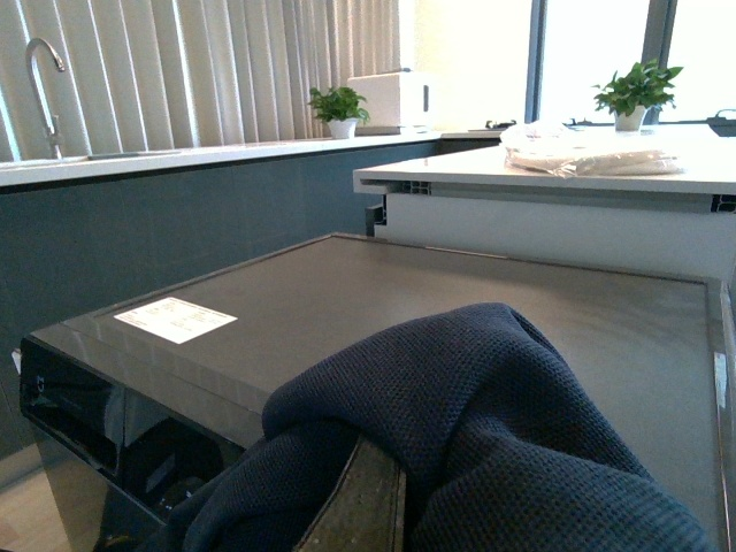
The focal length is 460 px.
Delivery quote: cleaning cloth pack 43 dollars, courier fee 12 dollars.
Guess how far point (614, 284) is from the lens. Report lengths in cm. 56.4 centimeters.
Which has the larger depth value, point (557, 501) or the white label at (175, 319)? The white label at (175, 319).
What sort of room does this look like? It looks like a kitchen or kitchen-like room with long counters and bright windows.
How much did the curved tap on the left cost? I can't tell the tap's price from a photo.
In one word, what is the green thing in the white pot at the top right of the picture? Plant
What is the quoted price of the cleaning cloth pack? 43 dollars
